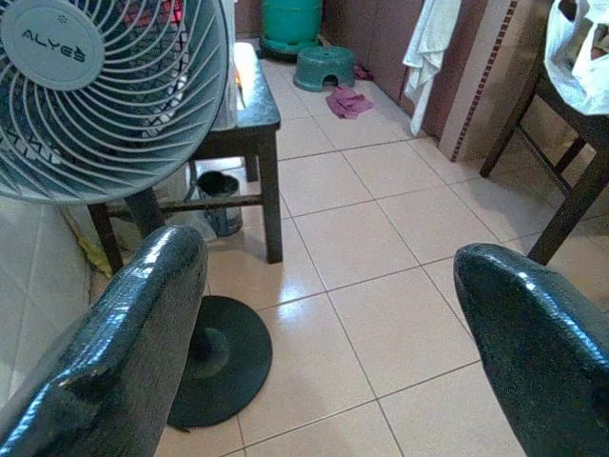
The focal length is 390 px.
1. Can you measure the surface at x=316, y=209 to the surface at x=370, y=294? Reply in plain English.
distance from the surface at x=316, y=209 to the surface at x=370, y=294 is roughly 29.3 cm
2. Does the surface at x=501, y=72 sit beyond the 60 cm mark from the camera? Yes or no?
yes
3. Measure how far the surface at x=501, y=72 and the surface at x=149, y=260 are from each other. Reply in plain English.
The segment joining the surface at x=501, y=72 and the surface at x=149, y=260 has a length of 124.7 cm.
